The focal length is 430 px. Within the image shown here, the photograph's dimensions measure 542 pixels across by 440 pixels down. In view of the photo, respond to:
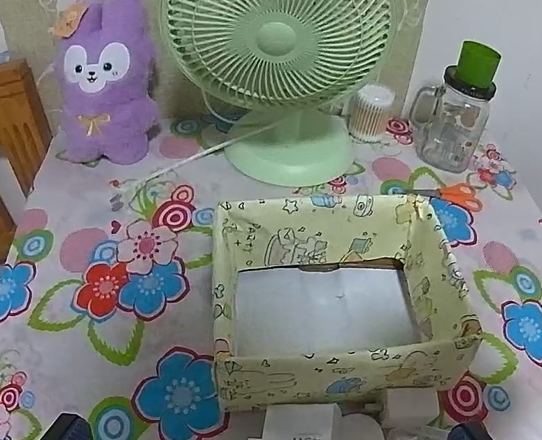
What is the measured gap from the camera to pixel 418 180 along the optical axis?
564 mm

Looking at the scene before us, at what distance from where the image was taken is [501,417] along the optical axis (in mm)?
333

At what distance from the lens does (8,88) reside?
50.0 centimetres

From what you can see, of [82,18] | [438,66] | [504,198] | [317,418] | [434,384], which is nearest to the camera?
[317,418]

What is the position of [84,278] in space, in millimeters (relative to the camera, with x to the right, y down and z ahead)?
(-200, 57, 427)

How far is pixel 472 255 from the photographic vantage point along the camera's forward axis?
1.557 ft

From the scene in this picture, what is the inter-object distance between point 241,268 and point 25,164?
1.382ft

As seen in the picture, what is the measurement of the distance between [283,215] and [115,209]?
23.1 centimetres

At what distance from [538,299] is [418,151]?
0.891ft

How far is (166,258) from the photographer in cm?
44.6

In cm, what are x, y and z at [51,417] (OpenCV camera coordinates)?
(-19.8, 16.8, 31.6)

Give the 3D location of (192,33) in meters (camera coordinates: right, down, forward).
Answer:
(-0.070, -0.174, 0.365)

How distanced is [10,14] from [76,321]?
1.442ft

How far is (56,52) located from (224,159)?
0.278 metres

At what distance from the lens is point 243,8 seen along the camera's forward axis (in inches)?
13.32

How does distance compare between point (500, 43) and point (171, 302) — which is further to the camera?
point (500, 43)

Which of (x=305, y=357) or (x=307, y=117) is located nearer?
(x=305, y=357)

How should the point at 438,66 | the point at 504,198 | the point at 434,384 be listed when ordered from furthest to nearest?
1. the point at 438,66
2. the point at 504,198
3. the point at 434,384

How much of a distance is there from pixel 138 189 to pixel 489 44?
576mm

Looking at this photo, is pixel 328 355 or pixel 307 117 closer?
pixel 328 355

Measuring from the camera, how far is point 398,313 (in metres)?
0.404

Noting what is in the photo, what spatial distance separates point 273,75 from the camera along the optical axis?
390 millimetres

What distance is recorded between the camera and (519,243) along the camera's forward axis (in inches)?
19.51
